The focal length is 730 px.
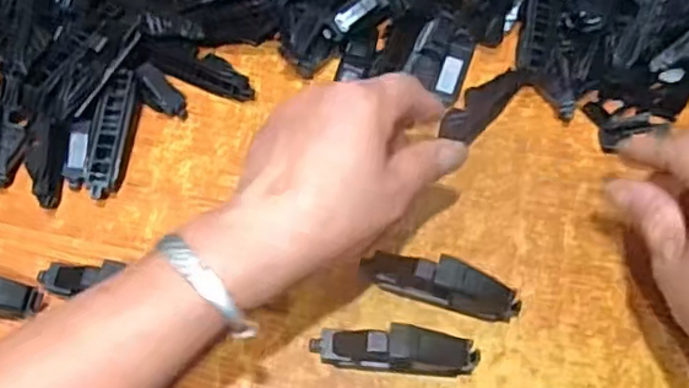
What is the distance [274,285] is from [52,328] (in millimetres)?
93

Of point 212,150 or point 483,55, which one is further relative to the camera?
point 483,55

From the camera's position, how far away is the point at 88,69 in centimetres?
41.3

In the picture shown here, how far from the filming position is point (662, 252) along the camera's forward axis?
0.351m

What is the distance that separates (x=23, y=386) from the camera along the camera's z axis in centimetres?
26.4

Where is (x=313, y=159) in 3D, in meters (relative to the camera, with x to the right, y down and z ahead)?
(-0.014, -0.015, 0.323)

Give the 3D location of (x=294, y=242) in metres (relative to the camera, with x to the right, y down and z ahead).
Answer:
(-0.021, 0.021, 0.310)

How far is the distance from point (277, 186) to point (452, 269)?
0.371 feet

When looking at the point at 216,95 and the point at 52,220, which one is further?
the point at 216,95

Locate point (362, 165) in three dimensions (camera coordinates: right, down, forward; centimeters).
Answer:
(0.8, -1.3, 32.8)

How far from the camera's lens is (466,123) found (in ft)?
1.454

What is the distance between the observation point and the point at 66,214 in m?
0.402

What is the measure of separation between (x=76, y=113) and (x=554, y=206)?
0.277 m

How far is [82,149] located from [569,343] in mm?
285

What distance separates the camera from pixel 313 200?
31.6 cm

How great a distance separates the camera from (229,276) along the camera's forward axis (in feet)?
0.973

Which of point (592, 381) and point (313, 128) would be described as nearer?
point (313, 128)

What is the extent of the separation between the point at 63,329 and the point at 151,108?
0.612 ft

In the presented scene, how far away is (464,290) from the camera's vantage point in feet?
1.249

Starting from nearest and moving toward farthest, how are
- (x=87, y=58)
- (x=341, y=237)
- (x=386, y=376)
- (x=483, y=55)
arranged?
(x=341, y=237)
(x=386, y=376)
(x=87, y=58)
(x=483, y=55)

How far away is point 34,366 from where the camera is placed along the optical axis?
27.0cm

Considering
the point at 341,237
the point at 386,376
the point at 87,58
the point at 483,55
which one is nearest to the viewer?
the point at 341,237

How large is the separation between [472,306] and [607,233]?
93 millimetres
